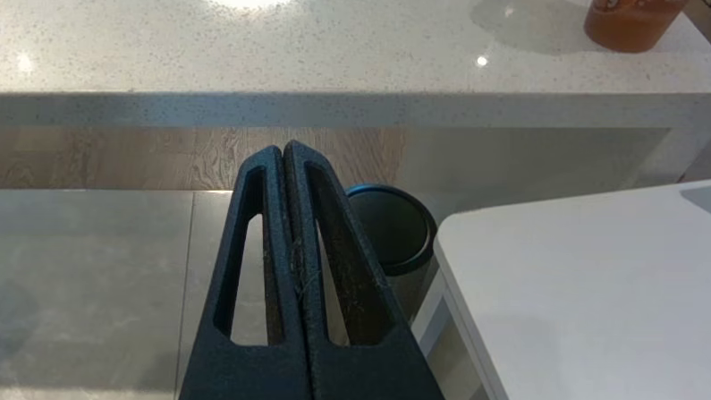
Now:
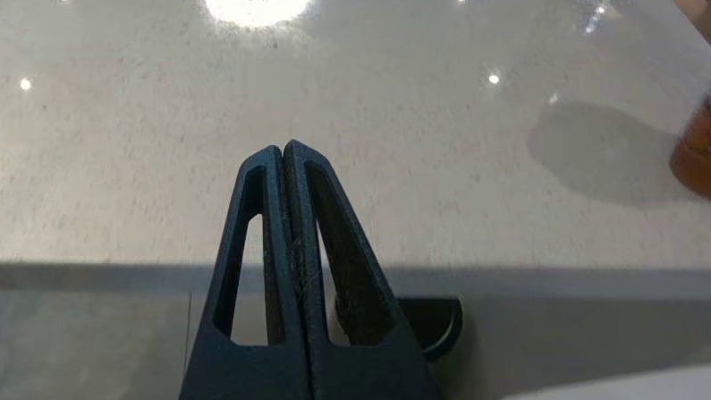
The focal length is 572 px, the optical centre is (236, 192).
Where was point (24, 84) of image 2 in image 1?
out of view
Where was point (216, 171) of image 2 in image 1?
[218, 33]
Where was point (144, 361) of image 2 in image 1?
[146, 294]
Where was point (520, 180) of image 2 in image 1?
[462, 38]
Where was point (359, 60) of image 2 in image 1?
out of view
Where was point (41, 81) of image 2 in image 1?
out of view
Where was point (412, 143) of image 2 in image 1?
[377, 15]
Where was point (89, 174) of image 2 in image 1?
[114, 36]
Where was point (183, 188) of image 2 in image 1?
[191, 44]
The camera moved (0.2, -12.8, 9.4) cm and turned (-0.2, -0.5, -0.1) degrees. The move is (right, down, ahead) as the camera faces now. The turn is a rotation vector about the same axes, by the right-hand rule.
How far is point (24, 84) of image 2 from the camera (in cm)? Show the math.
Same point in image 1: out of view, so can't triangulate
Estimated depth: about 48.4 cm
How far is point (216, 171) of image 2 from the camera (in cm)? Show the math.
Same point in image 1: (218, 33)
Lens distortion: small
Corrected for the turn = (218, 33) rotated by (0.2, 0.5, 0.1) degrees = (223, 31)
Shift in y = 31 - 171 = -140 px
Pixels from centre = 31 - 192 = -161 px
Depth = (focal length * move down - pixels from centre * move ahead) / shift = (572 * (-12.8) - (-161) * 9.4) / (-140) = (-7321.6 - (-1513.4)) / (-140) = -5808.2 / (-140) = 41.5 cm
